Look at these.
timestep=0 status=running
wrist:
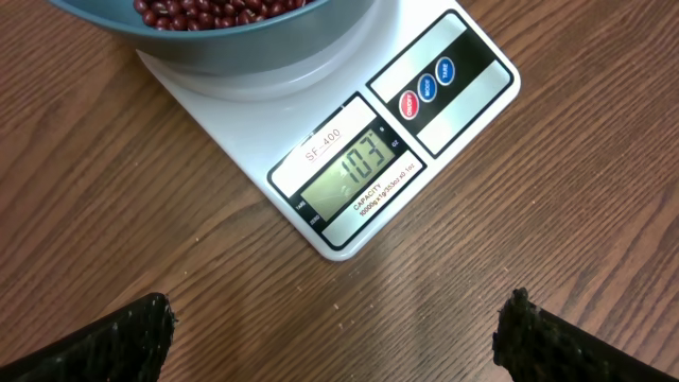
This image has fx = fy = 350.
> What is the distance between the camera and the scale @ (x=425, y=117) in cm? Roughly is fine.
The depth is 19 cm.
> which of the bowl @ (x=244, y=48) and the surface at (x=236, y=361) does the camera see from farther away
I think the surface at (x=236, y=361).
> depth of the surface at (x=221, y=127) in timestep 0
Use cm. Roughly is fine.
I'd say 18 cm.
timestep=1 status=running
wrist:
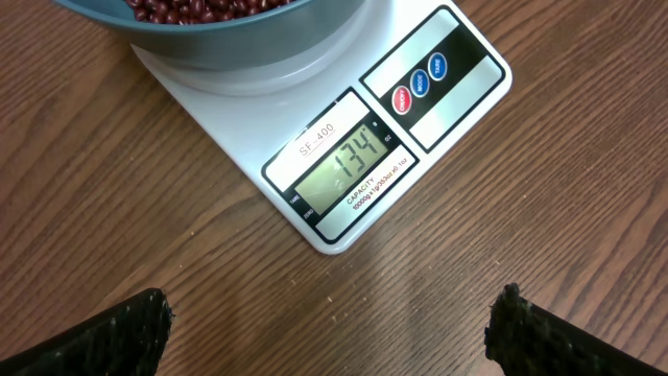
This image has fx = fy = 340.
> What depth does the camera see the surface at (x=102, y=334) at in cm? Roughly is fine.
Close to 7 cm.
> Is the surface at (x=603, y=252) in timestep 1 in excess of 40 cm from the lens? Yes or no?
no
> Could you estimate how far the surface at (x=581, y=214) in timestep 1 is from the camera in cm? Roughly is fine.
Somewhere near 20 cm.
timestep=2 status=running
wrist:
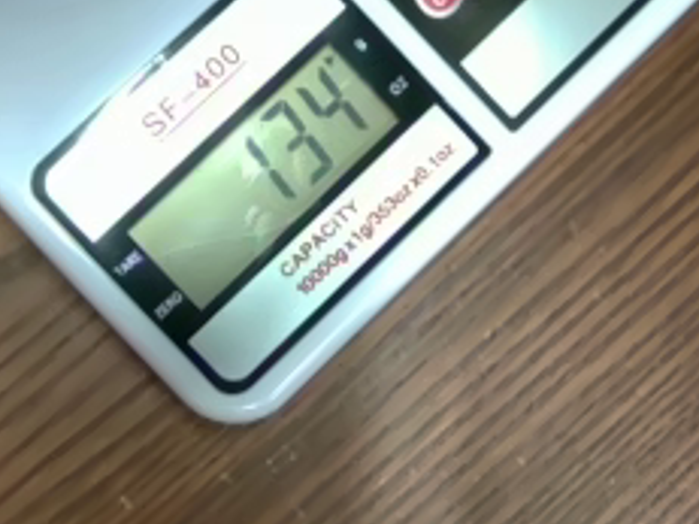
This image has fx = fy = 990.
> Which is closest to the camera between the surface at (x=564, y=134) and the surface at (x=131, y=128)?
I'd say the surface at (x=131, y=128).
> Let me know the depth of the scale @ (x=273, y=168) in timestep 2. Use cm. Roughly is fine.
I'd estimate 18 cm.
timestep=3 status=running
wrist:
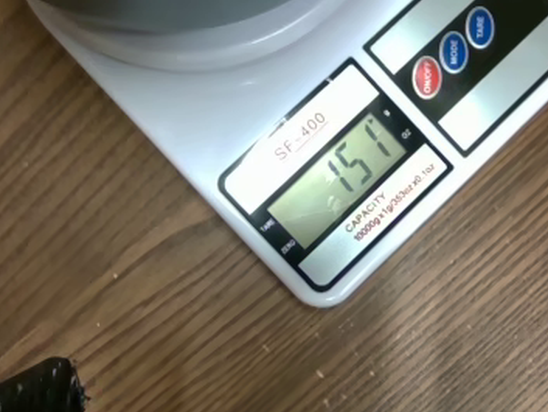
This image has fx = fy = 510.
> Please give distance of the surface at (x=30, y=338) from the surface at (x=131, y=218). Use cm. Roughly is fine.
I get 6 cm.
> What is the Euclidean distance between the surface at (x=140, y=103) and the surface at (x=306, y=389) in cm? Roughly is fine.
It's about 12 cm.
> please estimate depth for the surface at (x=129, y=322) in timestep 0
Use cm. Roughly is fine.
The depth is 8 cm.
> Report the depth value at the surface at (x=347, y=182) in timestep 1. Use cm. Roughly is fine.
Roughly 18 cm.
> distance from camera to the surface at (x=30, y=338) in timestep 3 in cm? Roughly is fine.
Estimated at 20 cm.
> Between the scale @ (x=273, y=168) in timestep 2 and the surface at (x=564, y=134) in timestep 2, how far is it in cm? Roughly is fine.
Close to 6 cm.
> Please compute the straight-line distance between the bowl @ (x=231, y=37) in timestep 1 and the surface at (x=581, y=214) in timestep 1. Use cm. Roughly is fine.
Just about 21 cm.
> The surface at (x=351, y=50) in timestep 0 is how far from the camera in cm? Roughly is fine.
Around 18 cm.
